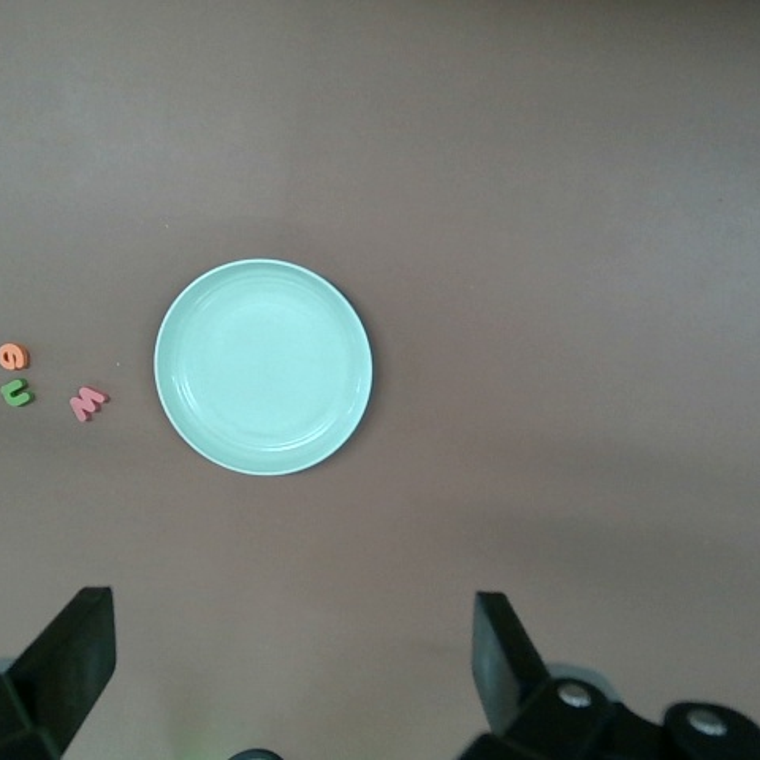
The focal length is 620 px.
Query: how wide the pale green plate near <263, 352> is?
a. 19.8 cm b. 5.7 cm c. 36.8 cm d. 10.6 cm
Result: a
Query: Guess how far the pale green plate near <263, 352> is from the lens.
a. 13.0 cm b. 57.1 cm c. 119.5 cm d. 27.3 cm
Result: b
